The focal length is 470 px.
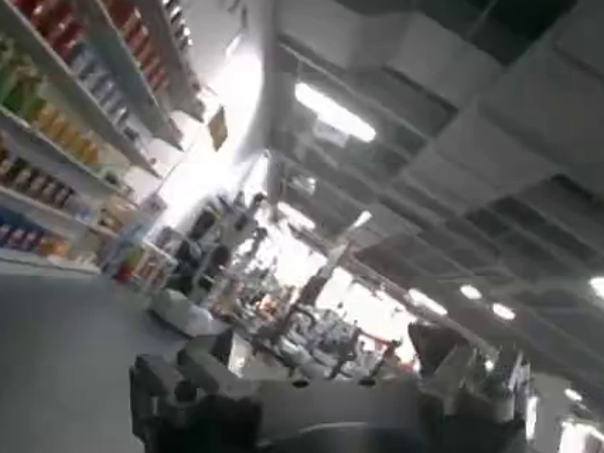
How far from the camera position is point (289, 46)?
6033mm

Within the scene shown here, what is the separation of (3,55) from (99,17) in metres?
0.548

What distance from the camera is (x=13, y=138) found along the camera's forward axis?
2.243m

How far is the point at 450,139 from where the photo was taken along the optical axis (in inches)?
208.47

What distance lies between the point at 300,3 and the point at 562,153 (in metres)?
3.055

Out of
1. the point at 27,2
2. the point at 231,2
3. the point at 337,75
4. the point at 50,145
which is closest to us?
the point at 27,2

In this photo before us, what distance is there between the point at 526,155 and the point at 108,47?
13.059ft

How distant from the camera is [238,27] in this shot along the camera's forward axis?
15.914 ft

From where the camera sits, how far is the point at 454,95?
5356 millimetres

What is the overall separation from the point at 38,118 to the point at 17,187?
43.2 cm

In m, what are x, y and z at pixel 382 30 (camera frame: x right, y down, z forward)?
(0.840, -2.037, 4.861)

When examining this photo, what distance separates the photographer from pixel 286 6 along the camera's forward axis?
5.194 meters

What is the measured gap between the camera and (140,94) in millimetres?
3092

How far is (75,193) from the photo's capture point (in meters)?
3.283

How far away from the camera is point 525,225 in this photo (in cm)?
645.6

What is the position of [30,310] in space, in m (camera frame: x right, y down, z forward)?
(-1.377, 0.426, 2.362)

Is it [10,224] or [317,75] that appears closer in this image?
[10,224]

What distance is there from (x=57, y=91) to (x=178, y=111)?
178.2 cm

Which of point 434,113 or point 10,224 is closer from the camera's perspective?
point 10,224

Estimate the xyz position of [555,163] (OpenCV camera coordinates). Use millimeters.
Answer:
(2469, -613, 4530)

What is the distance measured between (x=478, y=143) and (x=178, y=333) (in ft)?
12.020

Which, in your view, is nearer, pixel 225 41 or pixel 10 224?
pixel 10 224

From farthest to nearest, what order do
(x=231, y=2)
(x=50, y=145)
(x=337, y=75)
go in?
(x=337, y=75) → (x=231, y=2) → (x=50, y=145)
